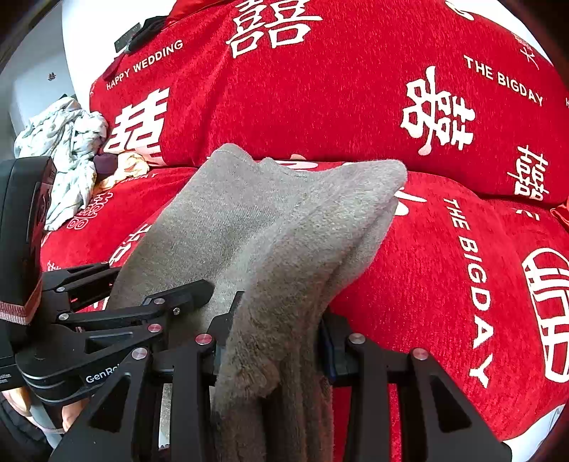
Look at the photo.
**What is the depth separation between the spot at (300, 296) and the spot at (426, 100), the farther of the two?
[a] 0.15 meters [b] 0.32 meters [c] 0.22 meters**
c

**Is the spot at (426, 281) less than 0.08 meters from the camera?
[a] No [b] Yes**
a

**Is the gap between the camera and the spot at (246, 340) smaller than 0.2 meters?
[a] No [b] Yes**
b

